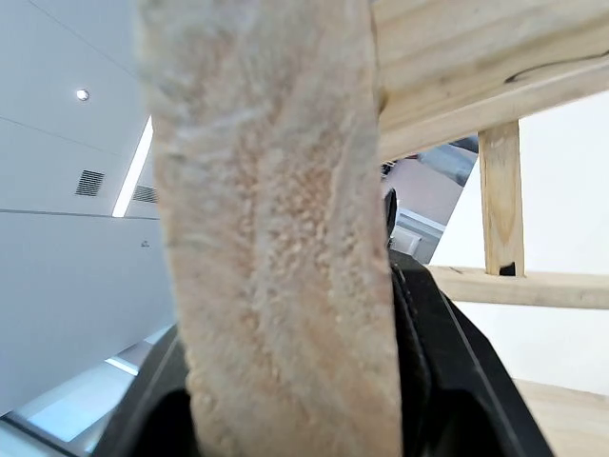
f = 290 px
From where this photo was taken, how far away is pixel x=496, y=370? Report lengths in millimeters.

It's roughly 59 millimeters from the lens.

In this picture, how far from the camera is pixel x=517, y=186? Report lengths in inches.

Maybe 4.9 inches.

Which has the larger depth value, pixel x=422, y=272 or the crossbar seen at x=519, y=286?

It would be the crossbar seen at x=519, y=286.

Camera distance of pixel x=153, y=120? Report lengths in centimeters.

I'd estimate 4.9 centimeters.

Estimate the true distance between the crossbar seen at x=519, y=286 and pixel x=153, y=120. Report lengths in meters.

I get 0.154 meters.

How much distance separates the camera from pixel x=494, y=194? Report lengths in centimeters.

Close to 12.7 centimeters.

